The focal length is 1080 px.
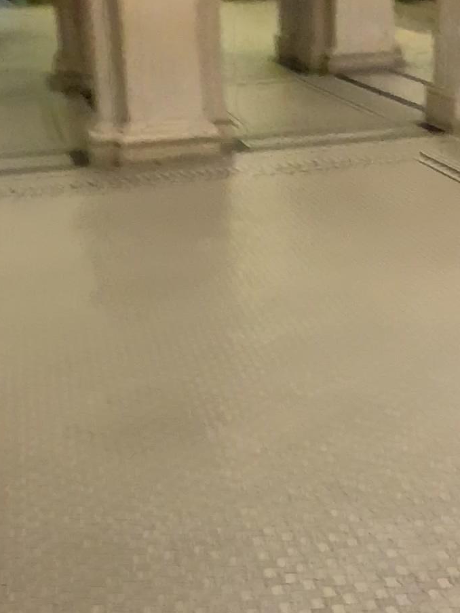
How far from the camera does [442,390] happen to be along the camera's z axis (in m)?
3.61

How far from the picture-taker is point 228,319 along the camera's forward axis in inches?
173

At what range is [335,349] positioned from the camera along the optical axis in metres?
4.02

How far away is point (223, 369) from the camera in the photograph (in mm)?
3888

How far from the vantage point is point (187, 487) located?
305 cm

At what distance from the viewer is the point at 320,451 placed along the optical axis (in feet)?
10.6

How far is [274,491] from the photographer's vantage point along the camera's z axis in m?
2.99

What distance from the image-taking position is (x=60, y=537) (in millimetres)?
2826

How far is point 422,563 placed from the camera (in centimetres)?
262
